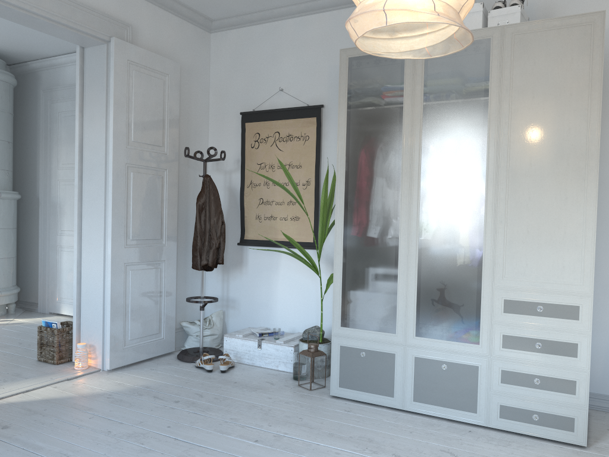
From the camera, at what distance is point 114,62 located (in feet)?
12.0

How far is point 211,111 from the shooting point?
469cm

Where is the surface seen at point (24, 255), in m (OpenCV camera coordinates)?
(-3.28, 0.20, 6.16)

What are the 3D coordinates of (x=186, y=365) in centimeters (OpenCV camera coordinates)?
(-89, 96, 398)

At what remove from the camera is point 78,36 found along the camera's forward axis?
3.57 metres

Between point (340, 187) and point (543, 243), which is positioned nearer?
point (543, 243)

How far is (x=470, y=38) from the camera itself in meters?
1.39

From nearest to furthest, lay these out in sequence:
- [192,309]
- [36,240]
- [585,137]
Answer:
[585,137] < [192,309] < [36,240]

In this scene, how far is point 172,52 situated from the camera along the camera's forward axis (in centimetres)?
427

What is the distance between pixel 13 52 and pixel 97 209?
298cm

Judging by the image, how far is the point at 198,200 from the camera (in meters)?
4.05

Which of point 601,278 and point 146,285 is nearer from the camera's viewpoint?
point 601,278

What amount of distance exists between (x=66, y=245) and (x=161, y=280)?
7.07 ft

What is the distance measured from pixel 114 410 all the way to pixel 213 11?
3.17m

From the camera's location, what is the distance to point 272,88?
14.4 feet

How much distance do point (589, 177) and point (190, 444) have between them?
2376 mm

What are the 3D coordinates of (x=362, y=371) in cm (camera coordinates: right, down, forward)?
(36, 82, 323)

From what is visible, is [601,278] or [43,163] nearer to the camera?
[601,278]

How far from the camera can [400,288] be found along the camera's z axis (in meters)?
3.10

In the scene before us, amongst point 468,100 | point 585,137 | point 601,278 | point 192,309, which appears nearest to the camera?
point 585,137

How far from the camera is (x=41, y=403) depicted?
3087mm

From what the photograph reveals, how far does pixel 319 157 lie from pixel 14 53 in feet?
12.4

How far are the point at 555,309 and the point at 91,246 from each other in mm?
3047
